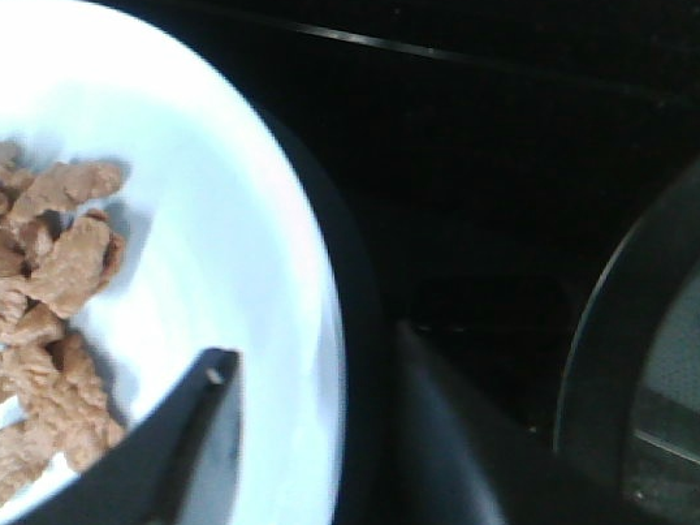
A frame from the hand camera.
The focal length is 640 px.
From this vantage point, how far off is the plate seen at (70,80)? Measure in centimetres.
16.8 centimetres

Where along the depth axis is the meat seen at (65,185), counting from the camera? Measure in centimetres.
16.5 centimetres

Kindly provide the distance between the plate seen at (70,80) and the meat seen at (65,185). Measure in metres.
0.028 metres

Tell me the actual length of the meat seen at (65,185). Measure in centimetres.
2.9 centimetres

